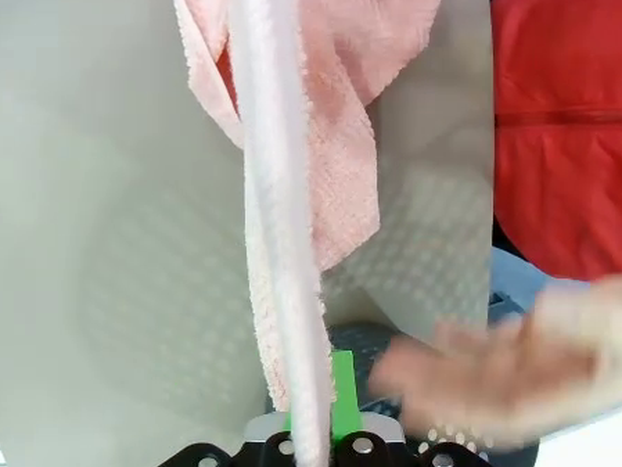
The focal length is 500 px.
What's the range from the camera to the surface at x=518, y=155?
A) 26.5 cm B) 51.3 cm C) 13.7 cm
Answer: B)
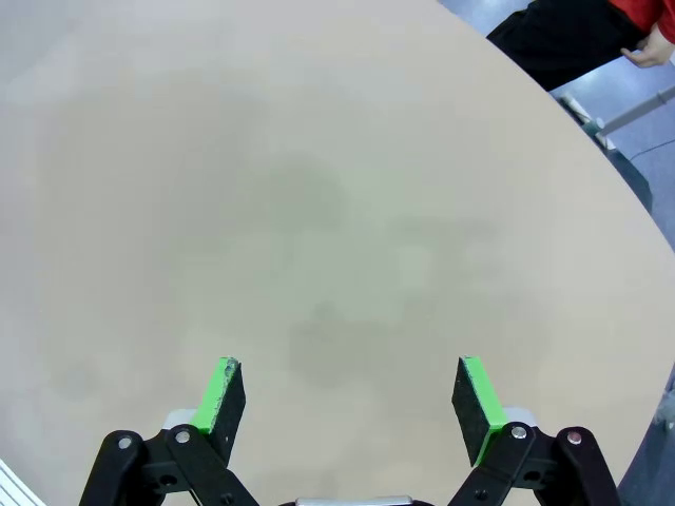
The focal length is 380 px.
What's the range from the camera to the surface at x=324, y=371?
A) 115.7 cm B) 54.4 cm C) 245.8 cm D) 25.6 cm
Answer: D)
